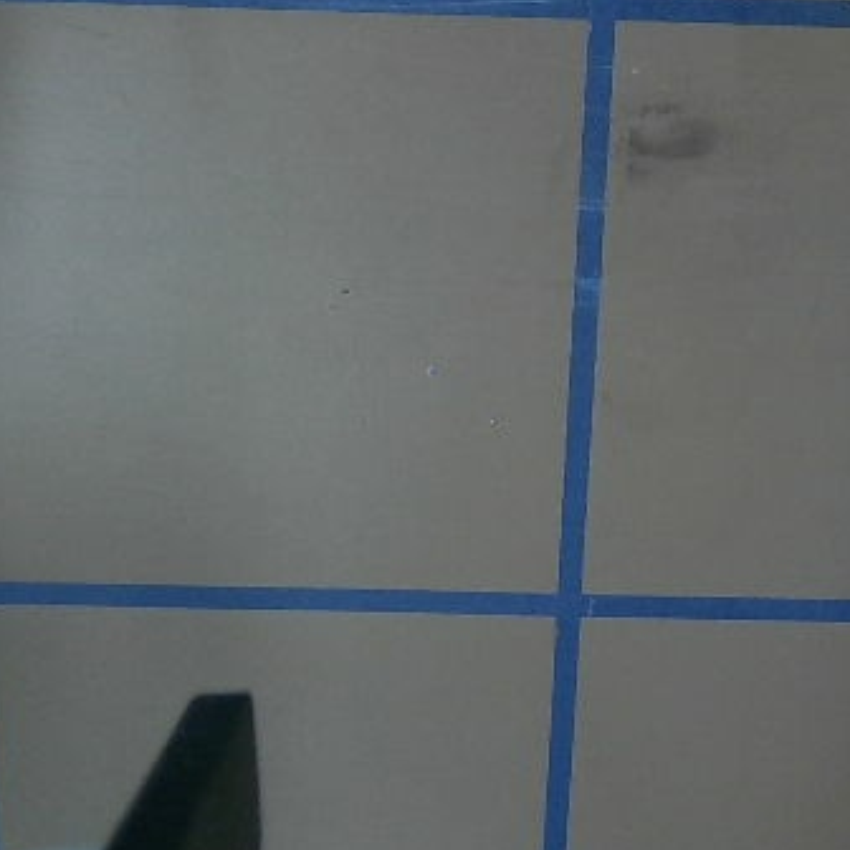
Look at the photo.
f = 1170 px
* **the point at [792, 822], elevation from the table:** 0.0 cm
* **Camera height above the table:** 43.4 cm
